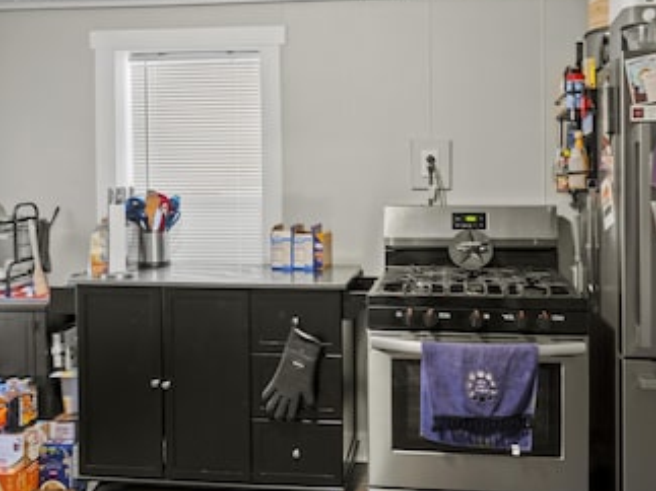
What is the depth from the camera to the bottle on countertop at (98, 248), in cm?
274.8
